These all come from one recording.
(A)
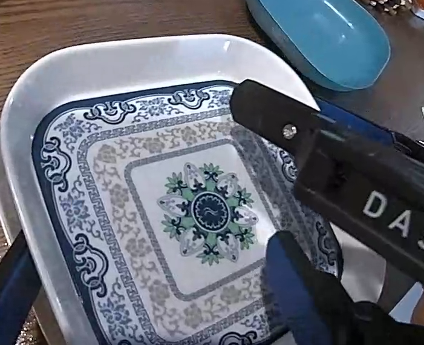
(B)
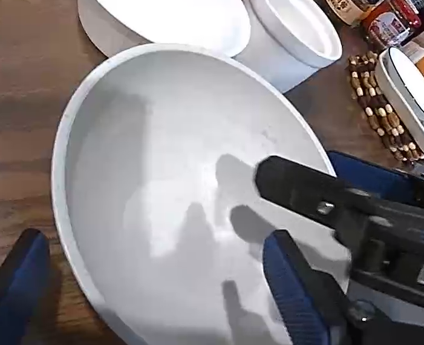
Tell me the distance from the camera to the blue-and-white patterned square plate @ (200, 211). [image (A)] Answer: 14.6 cm
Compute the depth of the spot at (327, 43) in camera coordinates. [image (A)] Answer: 27.7 cm
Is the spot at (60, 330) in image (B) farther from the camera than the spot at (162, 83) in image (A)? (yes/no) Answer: no
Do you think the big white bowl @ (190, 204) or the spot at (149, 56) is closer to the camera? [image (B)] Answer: the spot at (149, 56)
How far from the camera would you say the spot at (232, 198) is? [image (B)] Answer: 19.2 cm
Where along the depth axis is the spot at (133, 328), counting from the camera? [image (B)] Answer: 9.4 cm
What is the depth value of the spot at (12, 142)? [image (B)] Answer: 14.8 cm
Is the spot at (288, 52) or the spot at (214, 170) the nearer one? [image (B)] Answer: the spot at (214, 170)
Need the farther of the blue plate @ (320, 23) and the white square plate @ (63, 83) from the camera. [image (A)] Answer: the blue plate
